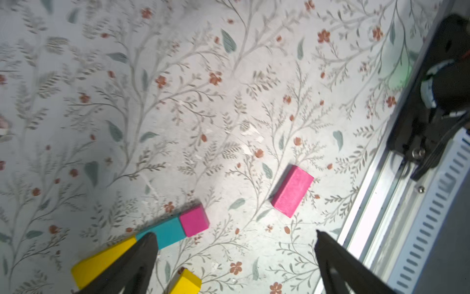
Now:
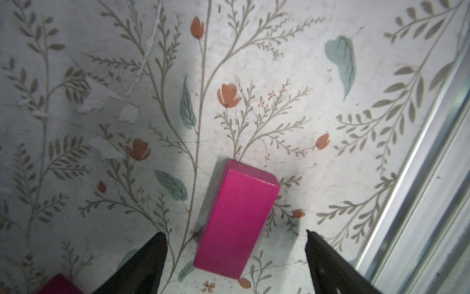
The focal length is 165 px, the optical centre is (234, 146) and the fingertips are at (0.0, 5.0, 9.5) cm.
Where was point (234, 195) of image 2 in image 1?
[293, 179]
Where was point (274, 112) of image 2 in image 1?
[313, 151]
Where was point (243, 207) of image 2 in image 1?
[296, 186]
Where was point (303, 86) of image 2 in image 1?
[324, 144]
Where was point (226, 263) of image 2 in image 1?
[286, 209]
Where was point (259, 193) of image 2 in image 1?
[303, 181]
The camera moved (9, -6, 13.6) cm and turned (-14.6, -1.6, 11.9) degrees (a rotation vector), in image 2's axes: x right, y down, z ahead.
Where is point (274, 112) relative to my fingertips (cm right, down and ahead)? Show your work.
Match in image 1: (313, 151)
Lens distortion: small, but non-square pixels can throw off triangulation
Depth ≈ 8.9 cm
Right of the camera = (x − centre x) × depth ÷ focal length = (274 − 234) × 8.9 ÷ 165 = 2.2 cm
Down from the camera = (y − centre y) × depth ÷ focal length = (112 − 146) × 8.9 ÷ 165 = -1.8 cm
From the fingertips = (right, down, depth) − fingertips = (2.2, -1.8, 8.9) − (0.0, 5.0, 9.5) = (2.2, -6.8, -0.6) cm
Would closing now pinch that exact spot? no
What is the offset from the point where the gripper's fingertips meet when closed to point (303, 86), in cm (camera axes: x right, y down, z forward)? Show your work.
Match in image 1: (324, 144)
Lens distortion: small
Without the rotation = (324, 144) rotated by (14.6, 1.6, -11.9) degrees = (328, 80)
Disparity in x = 328 − 303 = 25 px
Pixels from centre = 328 − 234 = 94 px
Depth = (focal length × move right − pixels from centre × move ahead) ÷ disparity = (165 × 9 − 94 × 13.6) ÷ 25 = (1485 − 1278.4) ÷ 25 = 206.6 ÷ 25 = 8.3 cm
Right of the camera ≈ 3.4 cm
Down from the camera ≈ -2.8 cm
From the fingertips = (right, down, depth) − fingertips = (3.4, -2.8, 8.3) − (0.0, 5.0, 9.5) = (3.4, -7.8, -1.2) cm
Would closing now pinch that exact spot? no
